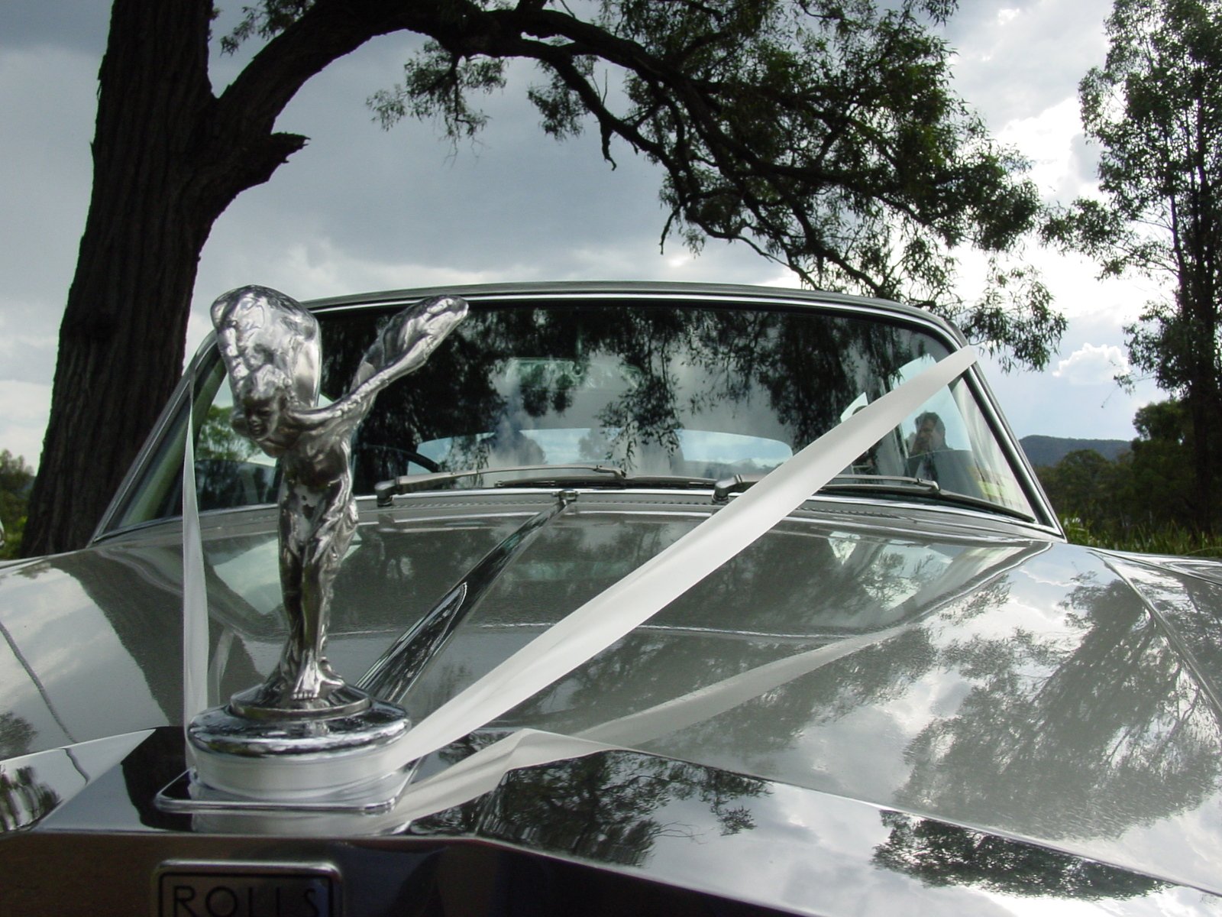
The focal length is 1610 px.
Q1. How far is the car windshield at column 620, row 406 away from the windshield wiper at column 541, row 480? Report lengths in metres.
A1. Roughly 0.16 m.

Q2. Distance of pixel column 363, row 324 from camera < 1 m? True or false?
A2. False.

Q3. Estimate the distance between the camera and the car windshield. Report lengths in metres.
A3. Roughly 2.28 m.

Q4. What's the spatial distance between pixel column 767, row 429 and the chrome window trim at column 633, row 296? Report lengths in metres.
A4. Roughly 0.29 m.

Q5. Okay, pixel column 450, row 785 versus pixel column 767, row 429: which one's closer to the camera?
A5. Pixel column 450, row 785.

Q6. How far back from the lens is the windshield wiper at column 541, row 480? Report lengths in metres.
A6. Roughly 2.22 m.

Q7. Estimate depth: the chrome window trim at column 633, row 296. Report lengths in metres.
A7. Roughly 2.37 m.

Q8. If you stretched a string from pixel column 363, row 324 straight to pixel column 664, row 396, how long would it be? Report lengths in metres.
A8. Roughly 0.47 m.

